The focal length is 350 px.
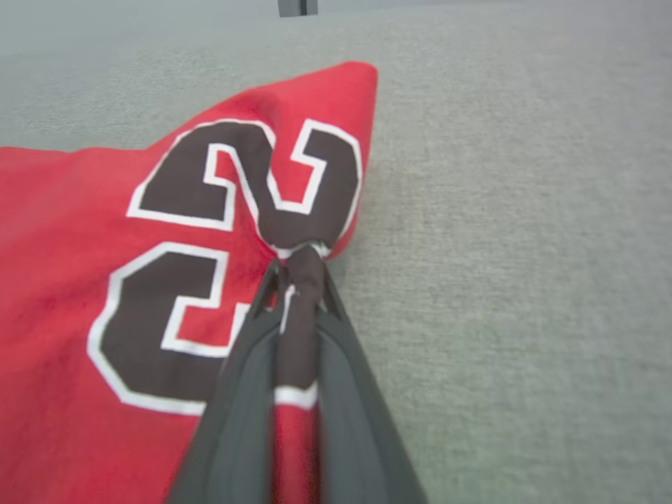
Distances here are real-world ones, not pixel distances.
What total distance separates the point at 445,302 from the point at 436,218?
0.117ft

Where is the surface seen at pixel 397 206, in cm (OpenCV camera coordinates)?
(2.4, -1.8, 14.1)

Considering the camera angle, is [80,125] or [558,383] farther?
[80,125]

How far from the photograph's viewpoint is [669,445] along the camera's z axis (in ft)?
0.32

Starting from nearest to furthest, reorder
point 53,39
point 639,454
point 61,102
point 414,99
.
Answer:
point 639,454, point 414,99, point 61,102, point 53,39

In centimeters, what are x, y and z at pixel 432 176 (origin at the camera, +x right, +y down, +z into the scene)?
(4.1, -3.2, 15.0)

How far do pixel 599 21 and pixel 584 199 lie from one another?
189mm

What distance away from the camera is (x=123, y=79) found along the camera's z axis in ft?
0.74

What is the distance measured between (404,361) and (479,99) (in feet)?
0.48

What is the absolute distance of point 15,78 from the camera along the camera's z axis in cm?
25.0

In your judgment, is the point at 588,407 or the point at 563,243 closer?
the point at 588,407

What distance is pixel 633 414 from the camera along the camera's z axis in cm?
10.1

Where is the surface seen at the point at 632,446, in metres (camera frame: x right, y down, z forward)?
(0.080, 0.053, 0.097)

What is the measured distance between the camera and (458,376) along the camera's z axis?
107 mm

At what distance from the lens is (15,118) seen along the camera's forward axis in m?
0.20

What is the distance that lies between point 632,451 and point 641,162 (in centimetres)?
12.0

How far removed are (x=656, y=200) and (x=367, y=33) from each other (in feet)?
0.65

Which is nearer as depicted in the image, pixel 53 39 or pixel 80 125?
pixel 80 125

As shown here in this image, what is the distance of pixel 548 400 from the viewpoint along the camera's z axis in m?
0.10

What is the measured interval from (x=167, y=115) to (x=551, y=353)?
21.2cm

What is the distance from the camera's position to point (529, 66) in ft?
0.67

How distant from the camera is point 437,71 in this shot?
0.659 ft

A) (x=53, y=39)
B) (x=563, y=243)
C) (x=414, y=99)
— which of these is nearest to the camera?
(x=563, y=243)
